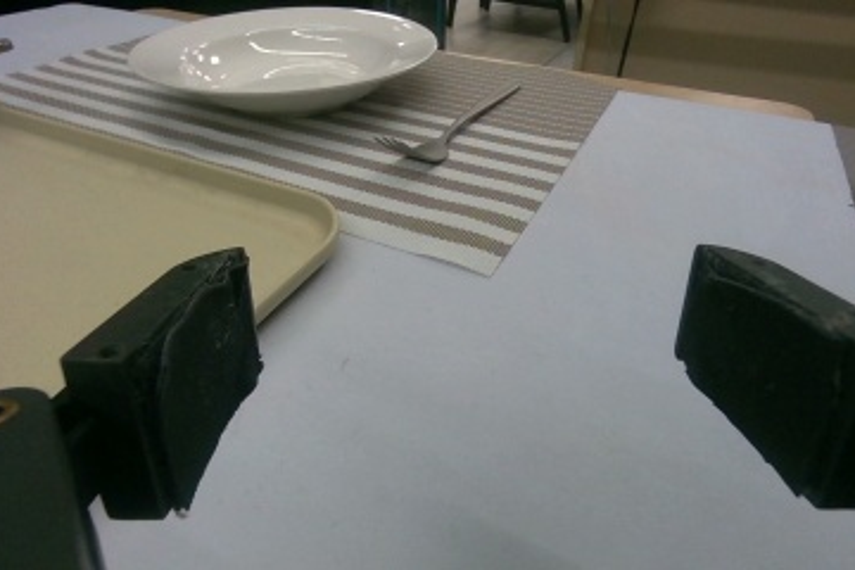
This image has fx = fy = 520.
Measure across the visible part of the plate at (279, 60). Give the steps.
Actual size ~ 19.2 cm
Edge pixels: (129, 61), (421, 61)
Apparent size = 421 - 129 = 292 px
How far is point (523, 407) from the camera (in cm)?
16.9
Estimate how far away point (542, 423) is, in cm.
16.4
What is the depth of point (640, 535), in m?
0.136
